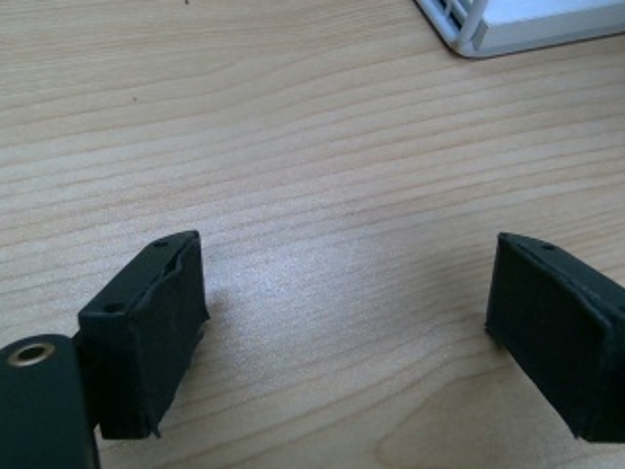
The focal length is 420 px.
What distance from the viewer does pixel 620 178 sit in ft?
0.427

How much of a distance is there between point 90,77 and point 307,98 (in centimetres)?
7.7

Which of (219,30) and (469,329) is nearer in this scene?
(469,329)

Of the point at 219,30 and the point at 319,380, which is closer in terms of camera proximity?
the point at 319,380

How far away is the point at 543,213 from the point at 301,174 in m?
0.071

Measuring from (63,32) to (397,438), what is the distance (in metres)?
0.178

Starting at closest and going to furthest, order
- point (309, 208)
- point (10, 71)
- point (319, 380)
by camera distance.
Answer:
point (319, 380) → point (309, 208) → point (10, 71)

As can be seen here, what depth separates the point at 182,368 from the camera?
77mm

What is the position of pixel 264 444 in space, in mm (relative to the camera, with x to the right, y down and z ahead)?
(-10, 46, 92)

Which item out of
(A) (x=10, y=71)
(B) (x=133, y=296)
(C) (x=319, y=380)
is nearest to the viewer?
(B) (x=133, y=296)

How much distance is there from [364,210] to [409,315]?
33mm

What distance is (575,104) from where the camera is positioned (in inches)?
5.70

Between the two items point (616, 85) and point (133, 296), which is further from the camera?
point (616, 85)

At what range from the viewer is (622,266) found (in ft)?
0.379

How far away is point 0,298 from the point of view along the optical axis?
0.347ft

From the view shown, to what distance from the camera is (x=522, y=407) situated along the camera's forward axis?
9.7 centimetres

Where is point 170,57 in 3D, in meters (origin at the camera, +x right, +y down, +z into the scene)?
(-0.051, -0.064, 0.151)

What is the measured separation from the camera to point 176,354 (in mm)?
75

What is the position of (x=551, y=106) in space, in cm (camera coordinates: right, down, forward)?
(8.1, -4.3, 14.4)

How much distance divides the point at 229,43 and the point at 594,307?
0.468ft

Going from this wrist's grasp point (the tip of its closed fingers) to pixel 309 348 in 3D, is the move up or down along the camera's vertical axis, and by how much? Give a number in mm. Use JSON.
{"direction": "down", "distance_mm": 21}

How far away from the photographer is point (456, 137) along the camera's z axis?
13.6cm

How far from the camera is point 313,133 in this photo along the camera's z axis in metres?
0.135

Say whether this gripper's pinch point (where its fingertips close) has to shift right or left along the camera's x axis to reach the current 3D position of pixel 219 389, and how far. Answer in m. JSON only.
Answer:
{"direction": "left", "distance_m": 0.030}

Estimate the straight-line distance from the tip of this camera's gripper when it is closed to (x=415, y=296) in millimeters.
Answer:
21

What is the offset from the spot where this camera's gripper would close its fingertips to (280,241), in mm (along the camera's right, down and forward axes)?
(-17, -5, 4)

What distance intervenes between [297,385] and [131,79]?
4.63 inches
